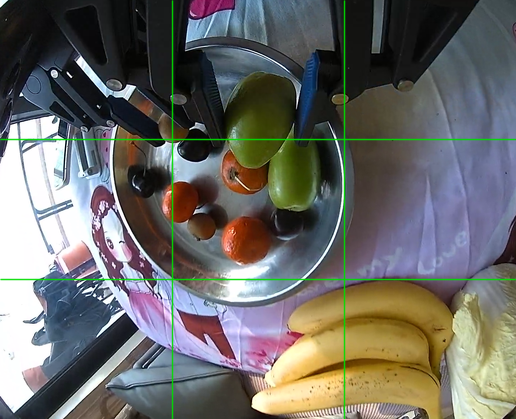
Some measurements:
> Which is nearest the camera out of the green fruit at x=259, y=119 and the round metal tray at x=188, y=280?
green fruit
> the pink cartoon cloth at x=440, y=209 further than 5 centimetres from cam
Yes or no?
yes
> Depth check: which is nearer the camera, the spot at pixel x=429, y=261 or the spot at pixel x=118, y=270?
spot at pixel x=429, y=261
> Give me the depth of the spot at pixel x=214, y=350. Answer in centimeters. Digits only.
30.7
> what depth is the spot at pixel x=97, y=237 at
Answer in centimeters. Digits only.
30.4
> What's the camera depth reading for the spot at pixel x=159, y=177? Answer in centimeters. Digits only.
21.4
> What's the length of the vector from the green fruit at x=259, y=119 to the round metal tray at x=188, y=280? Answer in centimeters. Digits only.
18.0
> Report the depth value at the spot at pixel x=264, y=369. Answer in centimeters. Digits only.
28.8
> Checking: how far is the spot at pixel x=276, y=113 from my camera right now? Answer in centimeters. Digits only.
9.6
